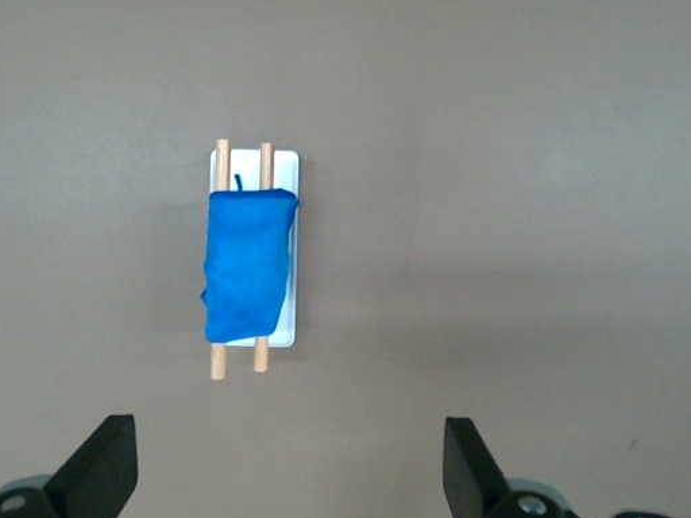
How far left/right must the TCP travel to sit in line with the towel @ x=244, y=266? Give it in m. Tell me briefly. -> 0.067 metres to the left or so.
Along the approach axis only, how far from the fingertips to the towel @ x=244, y=266? Give it in m. Tell me briefly. -> 0.358 metres in the pointing direction.
I'm the arm. In my wrist camera, how far is the towel @ x=244, y=266 above or below where I'm pointing? Give it in m. Tell me briefly. -> That's 0.016 metres up, gripper frame.
